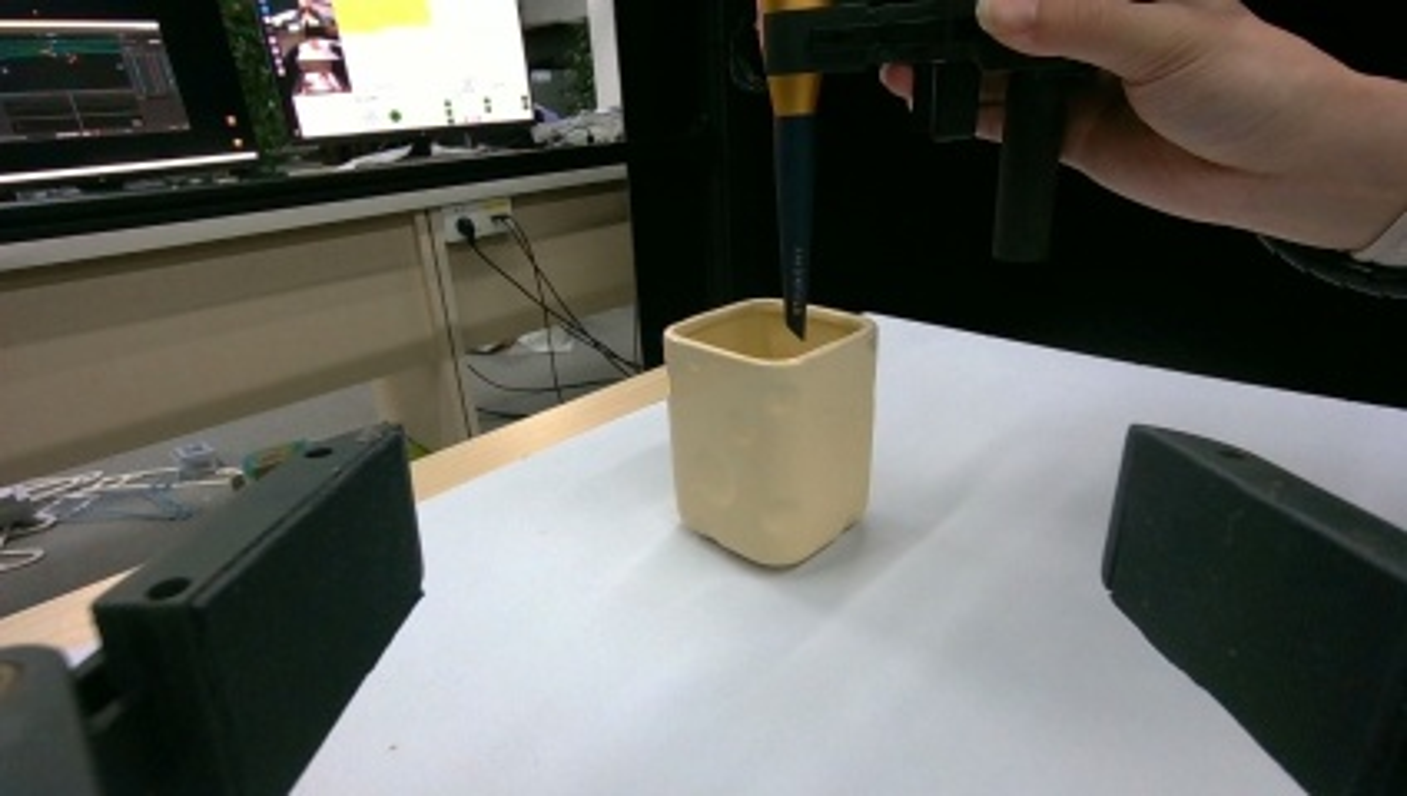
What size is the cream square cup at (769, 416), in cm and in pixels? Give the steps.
Real size: about 13.7 cm
Edges: (769, 300), (769, 565)
Size in the image = 565 - 300 = 265 px
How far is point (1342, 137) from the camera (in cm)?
24.4
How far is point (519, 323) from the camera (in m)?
1.70
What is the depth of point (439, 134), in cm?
171.3
